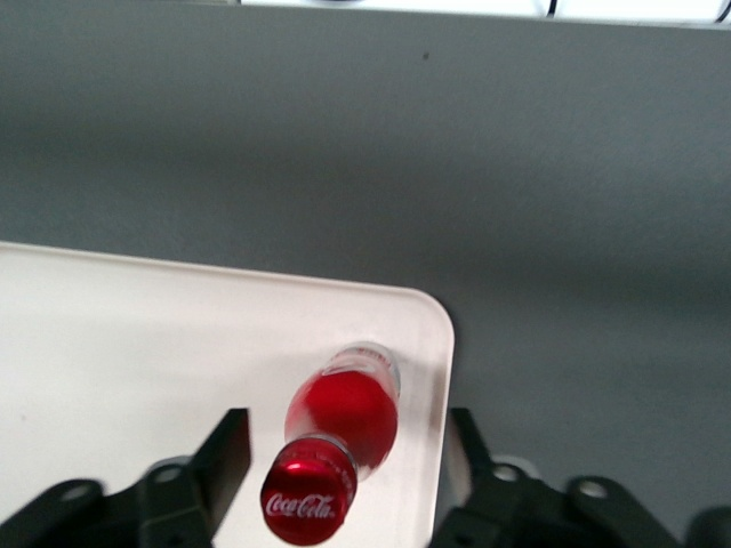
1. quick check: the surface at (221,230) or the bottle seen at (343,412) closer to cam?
The closer one is the bottle seen at (343,412).
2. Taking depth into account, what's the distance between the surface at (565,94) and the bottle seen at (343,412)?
0.285 m or so.
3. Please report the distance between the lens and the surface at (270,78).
Somewhere near 0.338 m.
